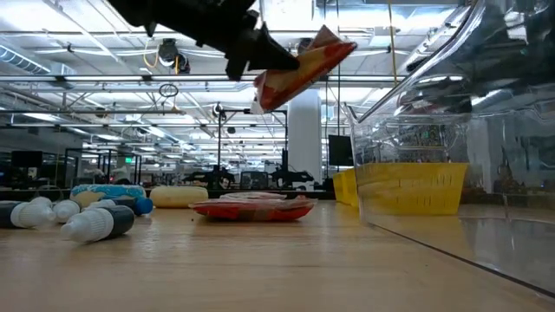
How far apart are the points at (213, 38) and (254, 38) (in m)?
0.083
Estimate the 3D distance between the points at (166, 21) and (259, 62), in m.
0.130
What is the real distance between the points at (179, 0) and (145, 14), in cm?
4.6
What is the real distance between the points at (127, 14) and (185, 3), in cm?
9.1
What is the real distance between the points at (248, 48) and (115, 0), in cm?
18.8
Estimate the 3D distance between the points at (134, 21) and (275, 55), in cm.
20.3
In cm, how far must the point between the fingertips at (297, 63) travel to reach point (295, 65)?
0.7
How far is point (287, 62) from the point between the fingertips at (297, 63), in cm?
1.9
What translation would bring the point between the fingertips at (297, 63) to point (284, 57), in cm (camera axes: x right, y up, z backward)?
-2.1, 0.3, 1.8
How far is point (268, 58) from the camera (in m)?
0.408
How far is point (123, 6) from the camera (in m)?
0.366
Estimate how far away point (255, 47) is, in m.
0.320
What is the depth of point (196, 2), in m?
0.358
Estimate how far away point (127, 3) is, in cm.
36.0
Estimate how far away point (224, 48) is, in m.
0.390
